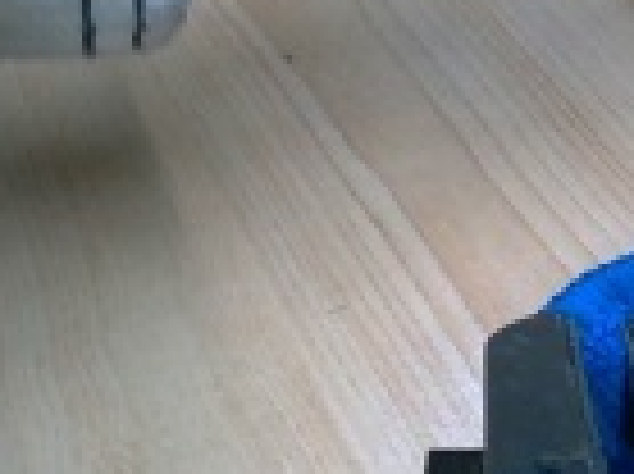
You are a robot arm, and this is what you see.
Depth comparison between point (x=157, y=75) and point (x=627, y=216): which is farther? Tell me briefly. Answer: Point (x=157, y=75), by depth.
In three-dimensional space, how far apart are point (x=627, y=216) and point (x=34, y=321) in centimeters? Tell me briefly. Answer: ~10.7 cm
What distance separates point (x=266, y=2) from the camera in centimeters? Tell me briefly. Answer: 22.8 cm from the camera.
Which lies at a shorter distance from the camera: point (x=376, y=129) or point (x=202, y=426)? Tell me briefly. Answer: That's point (x=202, y=426).
